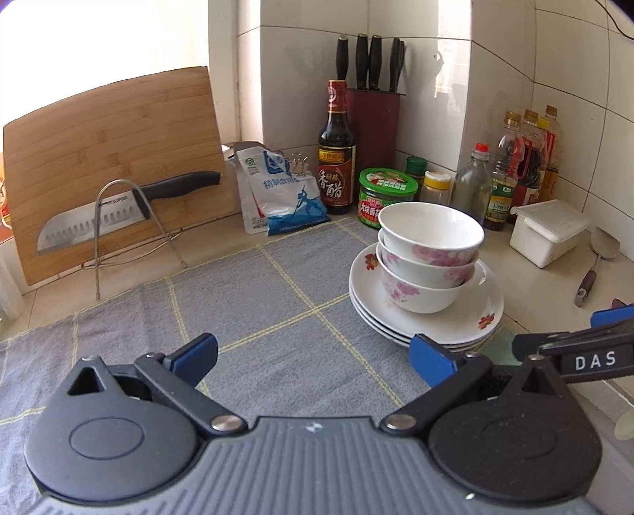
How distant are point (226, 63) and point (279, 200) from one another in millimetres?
315

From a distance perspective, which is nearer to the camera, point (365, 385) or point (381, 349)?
point (365, 385)

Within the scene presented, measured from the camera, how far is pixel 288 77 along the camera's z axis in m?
0.462

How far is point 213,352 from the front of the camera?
13.3cm

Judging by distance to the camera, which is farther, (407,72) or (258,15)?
(407,72)

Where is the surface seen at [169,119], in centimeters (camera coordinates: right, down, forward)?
(-21.1, -21.4, 35.8)

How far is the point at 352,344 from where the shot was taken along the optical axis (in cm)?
29.8

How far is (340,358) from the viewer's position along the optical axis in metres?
0.283

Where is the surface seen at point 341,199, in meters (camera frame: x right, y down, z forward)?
(0.050, -0.119, 0.522)

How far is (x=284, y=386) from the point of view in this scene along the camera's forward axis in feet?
0.842

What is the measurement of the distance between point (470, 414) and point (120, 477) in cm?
7.3

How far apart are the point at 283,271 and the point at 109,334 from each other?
0.807ft

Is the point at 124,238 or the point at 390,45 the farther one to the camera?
the point at 390,45

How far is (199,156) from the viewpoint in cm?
39.2

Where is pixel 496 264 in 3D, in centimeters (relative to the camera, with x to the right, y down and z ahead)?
(30.1, -0.2, 41.9)

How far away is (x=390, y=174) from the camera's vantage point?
1.641ft

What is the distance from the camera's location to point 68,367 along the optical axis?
23.9cm

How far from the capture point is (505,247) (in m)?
0.463

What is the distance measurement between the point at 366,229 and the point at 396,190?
3.32 inches

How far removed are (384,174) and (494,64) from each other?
0.333 meters

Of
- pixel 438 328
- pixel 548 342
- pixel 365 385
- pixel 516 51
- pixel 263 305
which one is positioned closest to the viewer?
pixel 548 342

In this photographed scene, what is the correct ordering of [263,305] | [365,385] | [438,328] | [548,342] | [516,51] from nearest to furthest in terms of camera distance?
[548,342] → [365,385] → [438,328] → [263,305] → [516,51]

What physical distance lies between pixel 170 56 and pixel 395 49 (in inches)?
17.37
